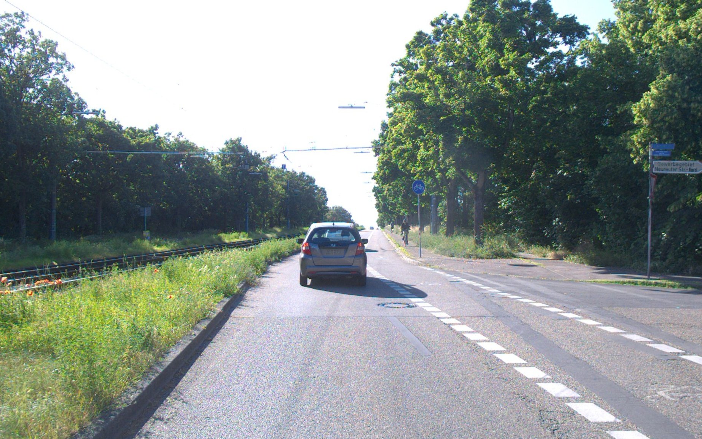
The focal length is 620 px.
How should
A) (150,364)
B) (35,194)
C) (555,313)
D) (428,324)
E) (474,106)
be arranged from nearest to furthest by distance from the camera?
(150,364)
(428,324)
(555,313)
(474,106)
(35,194)

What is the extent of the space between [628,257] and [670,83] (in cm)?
555

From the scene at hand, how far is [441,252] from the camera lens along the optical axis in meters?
27.7

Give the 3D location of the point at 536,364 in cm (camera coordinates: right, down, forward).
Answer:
(201, 149, 663)

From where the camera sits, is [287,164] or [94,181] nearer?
[287,164]

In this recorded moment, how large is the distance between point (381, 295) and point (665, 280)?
8.57m

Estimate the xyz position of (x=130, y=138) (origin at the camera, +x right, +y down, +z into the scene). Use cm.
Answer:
(-1959, -682, 5508)

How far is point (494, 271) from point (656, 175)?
6315 millimetres

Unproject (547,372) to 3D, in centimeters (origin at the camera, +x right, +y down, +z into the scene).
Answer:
(199, 148, 620)

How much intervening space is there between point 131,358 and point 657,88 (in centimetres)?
1717

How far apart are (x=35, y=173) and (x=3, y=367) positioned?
4464 centimetres

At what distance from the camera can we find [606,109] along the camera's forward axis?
26.9 metres

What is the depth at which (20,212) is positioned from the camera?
147 ft

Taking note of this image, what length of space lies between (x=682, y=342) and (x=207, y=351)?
236 inches

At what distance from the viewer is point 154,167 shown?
57815mm

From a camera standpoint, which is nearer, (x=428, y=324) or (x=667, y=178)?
(x=428, y=324)

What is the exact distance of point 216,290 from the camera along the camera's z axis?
11109mm

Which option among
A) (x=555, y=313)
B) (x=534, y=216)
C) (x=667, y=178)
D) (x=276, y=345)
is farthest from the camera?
(x=534, y=216)

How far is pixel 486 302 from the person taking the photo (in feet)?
38.9

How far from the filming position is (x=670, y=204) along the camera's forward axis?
18491mm

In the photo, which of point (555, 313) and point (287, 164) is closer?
point (555, 313)

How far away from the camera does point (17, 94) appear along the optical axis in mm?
43334

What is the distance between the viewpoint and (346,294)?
13.1 metres
